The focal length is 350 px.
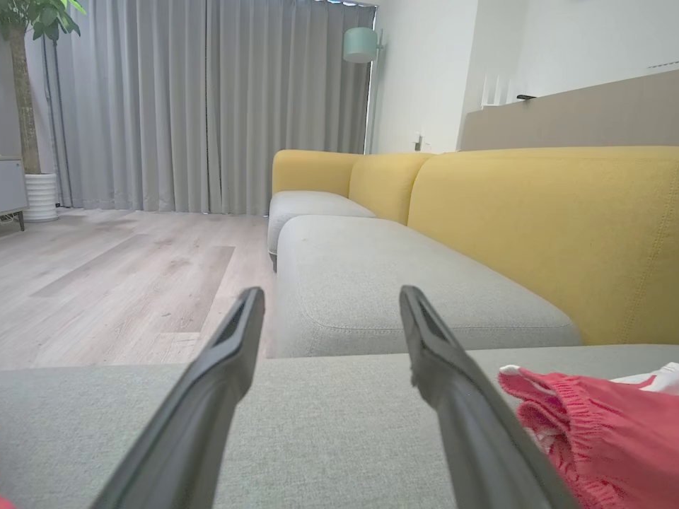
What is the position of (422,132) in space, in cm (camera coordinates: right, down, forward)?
(53.3, -78.3, 227.2)

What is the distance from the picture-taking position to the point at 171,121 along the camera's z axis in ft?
10.540

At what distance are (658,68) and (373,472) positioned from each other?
5.029 ft

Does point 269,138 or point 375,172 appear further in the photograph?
point 269,138

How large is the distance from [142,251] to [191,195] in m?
1.512

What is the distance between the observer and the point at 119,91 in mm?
3077

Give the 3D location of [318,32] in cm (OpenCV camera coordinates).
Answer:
(-19.8, -210.2, 332.0)

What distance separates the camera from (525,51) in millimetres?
1742

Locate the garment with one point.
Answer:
[641,439]

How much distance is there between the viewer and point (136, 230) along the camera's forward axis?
250.1cm

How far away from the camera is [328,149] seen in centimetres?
358.3

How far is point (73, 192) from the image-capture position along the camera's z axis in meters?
3.155

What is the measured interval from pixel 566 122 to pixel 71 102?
376.7 centimetres

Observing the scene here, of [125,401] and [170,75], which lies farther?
[170,75]

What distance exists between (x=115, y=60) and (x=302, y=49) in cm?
167.5

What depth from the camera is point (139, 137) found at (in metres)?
3.191

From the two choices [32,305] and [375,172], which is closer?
[32,305]

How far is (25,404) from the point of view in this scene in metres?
0.283
